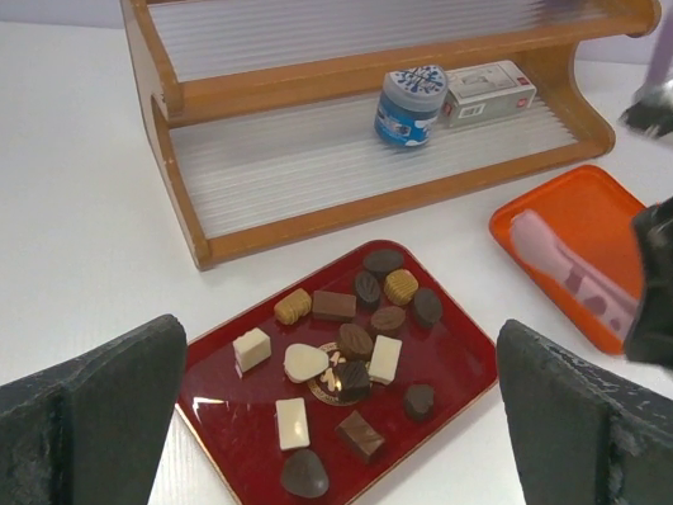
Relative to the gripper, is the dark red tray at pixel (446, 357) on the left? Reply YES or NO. NO
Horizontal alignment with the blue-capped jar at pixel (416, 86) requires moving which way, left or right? right
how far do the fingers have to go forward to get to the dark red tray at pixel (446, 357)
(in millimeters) The dark red tray at pixel (446, 357): 153 mm.
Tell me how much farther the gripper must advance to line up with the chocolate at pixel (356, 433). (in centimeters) 7.7 cm or so.
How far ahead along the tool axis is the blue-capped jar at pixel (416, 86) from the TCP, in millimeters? It's 391 mm.
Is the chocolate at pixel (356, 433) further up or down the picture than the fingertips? The chocolate at pixel (356, 433) is further down in the picture.
